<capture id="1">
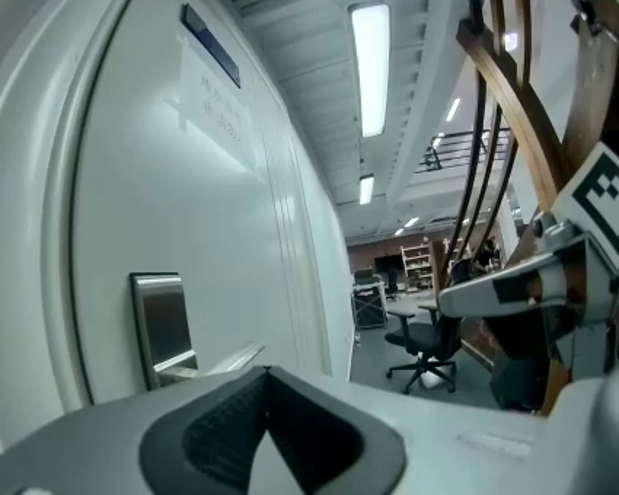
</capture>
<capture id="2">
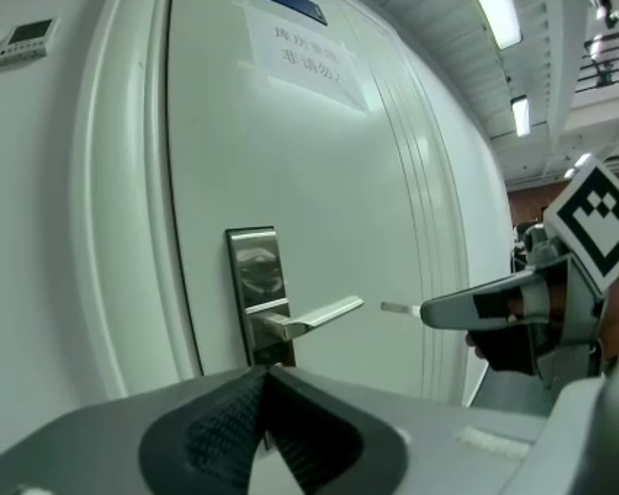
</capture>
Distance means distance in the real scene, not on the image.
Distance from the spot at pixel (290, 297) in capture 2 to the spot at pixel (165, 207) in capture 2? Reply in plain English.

The distance of the spot at pixel (165, 207) in capture 2 from the spot at pixel (290, 297) in capture 2 is about 20.1 cm.

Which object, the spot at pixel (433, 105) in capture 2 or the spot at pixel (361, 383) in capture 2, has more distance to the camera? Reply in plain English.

For the spot at pixel (433, 105) in capture 2 versus the spot at pixel (361, 383) in capture 2, the deeper object is the spot at pixel (433, 105) in capture 2.

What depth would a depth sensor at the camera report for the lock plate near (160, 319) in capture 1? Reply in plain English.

The picture puts the lock plate near (160, 319) in capture 1 at a depth of 19.5 cm.

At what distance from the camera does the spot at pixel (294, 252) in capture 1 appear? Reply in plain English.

The camera is separated from the spot at pixel (294, 252) in capture 1 by 79.7 cm.

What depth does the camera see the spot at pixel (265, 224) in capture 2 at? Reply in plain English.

Along the camera's viewing axis, the spot at pixel (265, 224) in capture 2 is 29.2 cm out.

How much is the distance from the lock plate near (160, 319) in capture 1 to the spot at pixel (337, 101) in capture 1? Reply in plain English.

distance from the lock plate near (160, 319) in capture 1 to the spot at pixel (337, 101) in capture 1 is roughly 210.9 cm

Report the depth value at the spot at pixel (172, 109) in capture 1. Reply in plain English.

The camera's distance to the spot at pixel (172, 109) in capture 1 comes out to 28.2 cm.

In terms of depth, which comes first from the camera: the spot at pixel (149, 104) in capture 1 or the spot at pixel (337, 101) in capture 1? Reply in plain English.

From the camera's viewpoint, the closer of the spot at pixel (149, 104) in capture 1 and the spot at pixel (337, 101) in capture 1 is the spot at pixel (149, 104) in capture 1.

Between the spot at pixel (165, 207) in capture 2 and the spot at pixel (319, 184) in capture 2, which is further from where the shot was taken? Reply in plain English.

Given the spot at pixel (319, 184) in capture 2 and the spot at pixel (165, 207) in capture 2, the farther one from the lens is the spot at pixel (319, 184) in capture 2.

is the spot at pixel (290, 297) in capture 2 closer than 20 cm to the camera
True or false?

False.

